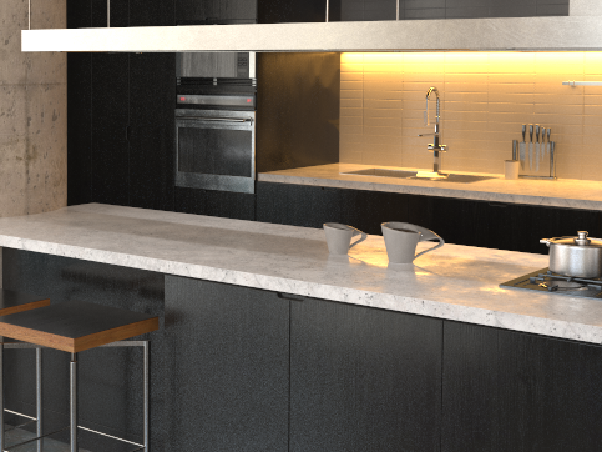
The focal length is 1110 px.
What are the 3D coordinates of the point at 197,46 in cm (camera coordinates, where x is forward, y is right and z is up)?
(403, -38, 66)

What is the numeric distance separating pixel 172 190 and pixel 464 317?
4.41 metres

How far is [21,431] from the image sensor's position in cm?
496

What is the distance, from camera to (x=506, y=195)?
6.20 m

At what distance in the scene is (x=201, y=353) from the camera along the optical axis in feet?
12.8

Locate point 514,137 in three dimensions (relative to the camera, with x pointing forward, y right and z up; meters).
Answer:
(7.19, 1.34, 0.57)

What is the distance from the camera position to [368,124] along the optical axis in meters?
7.76

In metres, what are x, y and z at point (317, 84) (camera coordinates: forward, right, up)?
(7.60, 0.11, 0.97)

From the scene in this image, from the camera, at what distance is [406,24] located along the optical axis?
11.7ft

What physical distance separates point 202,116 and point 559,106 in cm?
225

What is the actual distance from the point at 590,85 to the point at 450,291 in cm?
375

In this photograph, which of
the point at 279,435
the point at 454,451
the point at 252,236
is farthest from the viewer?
the point at 252,236

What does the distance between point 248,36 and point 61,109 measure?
1.63 m

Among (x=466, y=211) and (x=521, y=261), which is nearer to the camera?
(x=521, y=261)

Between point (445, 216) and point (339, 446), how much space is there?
2.95 meters

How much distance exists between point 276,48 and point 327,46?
210 millimetres

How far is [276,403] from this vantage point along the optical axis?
3.75m

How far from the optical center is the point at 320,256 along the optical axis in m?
4.10

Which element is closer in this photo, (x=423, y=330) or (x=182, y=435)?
(x=423, y=330)

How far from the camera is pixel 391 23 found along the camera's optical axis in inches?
141

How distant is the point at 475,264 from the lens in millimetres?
4014

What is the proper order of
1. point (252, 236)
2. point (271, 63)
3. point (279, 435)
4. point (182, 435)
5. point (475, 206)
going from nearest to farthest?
point (279, 435) → point (182, 435) → point (252, 236) → point (475, 206) → point (271, 63)

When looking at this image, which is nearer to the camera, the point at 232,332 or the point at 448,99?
the point at 232,332
